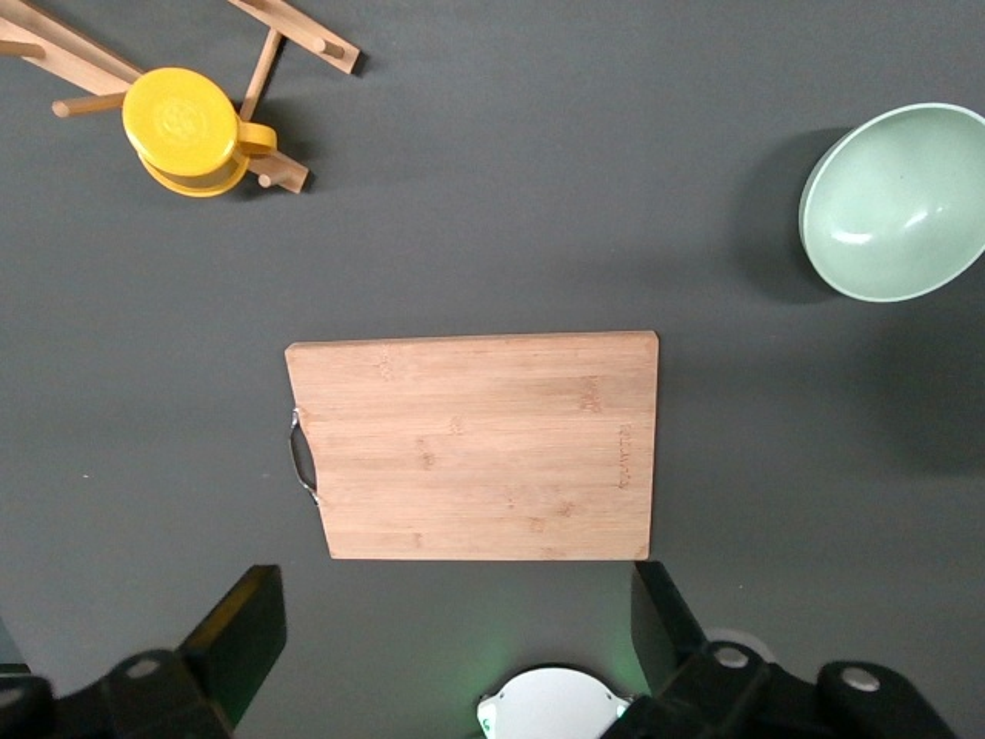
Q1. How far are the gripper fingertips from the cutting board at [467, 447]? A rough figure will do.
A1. 0.40 metres

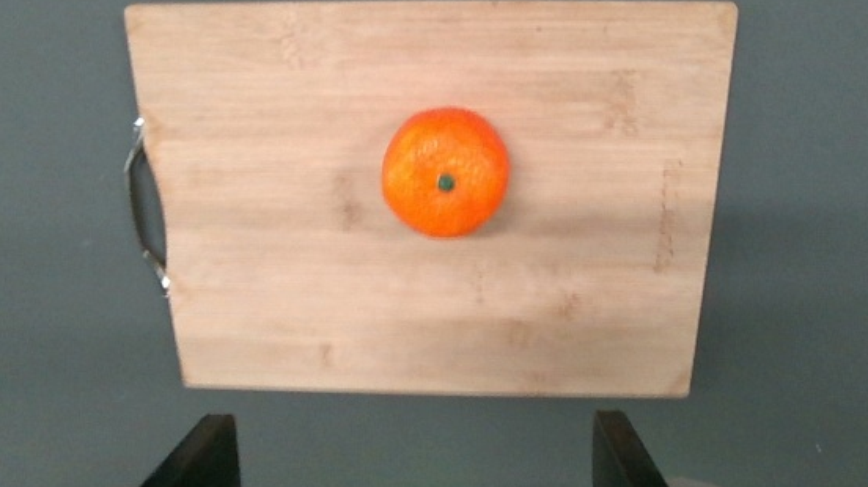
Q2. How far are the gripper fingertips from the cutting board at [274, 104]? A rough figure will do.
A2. 0.24 metres

